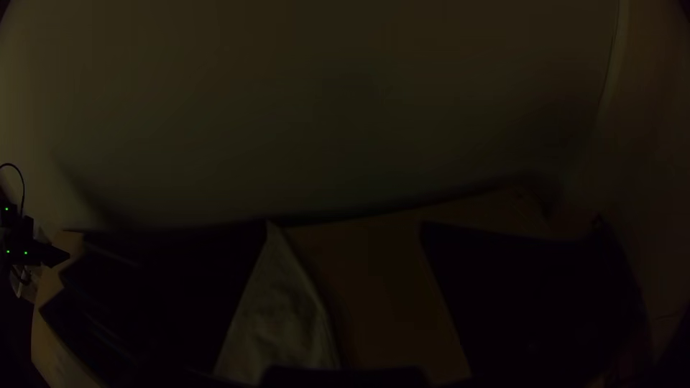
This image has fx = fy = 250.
> Please report the distance between the lens and the point at 271,273. Reply in plain English.
Seen from the camera, the point at 271,273 lies at a depth of 25.7 cm.
> Tell me if the point at 369,93 is nearer to the camera than 40 cm.
Yep
> The point at 358,274 is how far from the camera? Reply in plain English.
The point at 358,274 is at a depth of 24.7 cm.
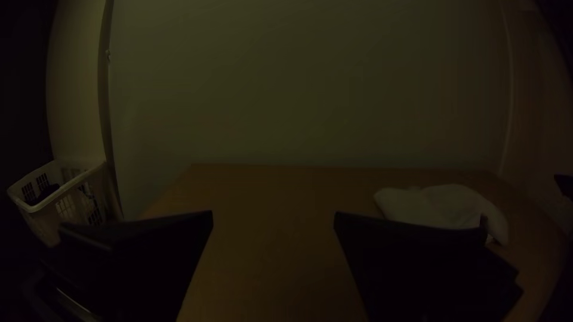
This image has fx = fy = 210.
> Please report the distance between the lens and the point at 386,210. Reply in plain English.
Seen from the camera, the point at 386,210 lies at a depth of 32.6 cm.
> Tell me if the point at 157,120 is nearer to the camera than 100 cm.
Yep
> The point at 203,209 is how far from the camera? Reply in plain English.
The point at 203,209 is at a depth of 35.9 cm.
